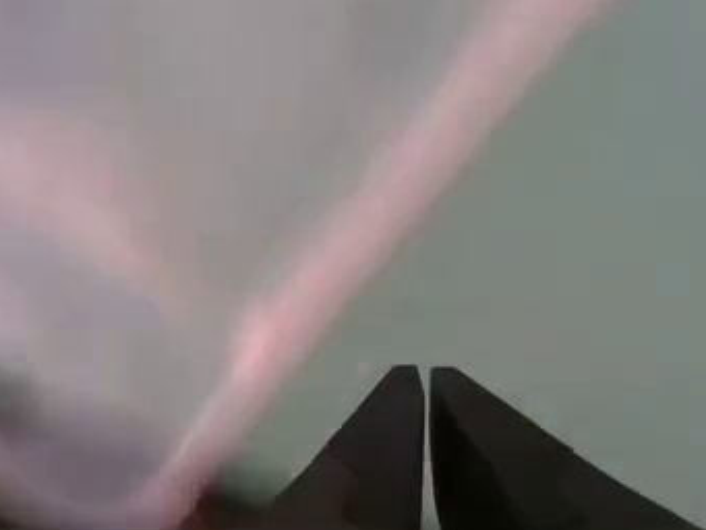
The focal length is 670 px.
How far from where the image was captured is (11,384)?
26.6cm

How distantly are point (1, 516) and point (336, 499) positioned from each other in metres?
0.191

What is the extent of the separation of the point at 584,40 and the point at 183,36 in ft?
0.352

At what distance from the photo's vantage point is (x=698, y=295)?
192mm

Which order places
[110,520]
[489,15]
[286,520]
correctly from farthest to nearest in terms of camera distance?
[110,520] → [489,15] → [286,520]

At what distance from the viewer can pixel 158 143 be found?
8.07 inches

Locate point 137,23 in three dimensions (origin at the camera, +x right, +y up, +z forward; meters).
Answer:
(-0.060, 0.067, 0.189)

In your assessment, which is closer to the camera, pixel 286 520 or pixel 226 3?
pixel 286 520

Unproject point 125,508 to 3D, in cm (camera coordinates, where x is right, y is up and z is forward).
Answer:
(-8.9, -9.6, 26.2)

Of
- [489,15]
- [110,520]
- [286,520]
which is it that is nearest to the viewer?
[286,520]

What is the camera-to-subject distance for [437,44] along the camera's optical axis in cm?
17.5

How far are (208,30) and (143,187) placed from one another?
5.5 cm

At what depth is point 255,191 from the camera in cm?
20.6

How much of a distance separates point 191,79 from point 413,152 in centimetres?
6.7

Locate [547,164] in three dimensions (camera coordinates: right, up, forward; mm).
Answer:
(53, 27, 184)

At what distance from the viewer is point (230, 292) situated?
0.225 metres

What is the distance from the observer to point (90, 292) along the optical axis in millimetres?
237

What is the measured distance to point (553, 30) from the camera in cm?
16.8

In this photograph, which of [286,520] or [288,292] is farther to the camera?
[288,292]

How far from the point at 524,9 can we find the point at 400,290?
0.089 metres

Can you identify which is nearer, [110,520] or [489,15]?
[489,15]

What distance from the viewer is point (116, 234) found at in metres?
0.223

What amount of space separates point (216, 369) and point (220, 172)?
2.96 inches
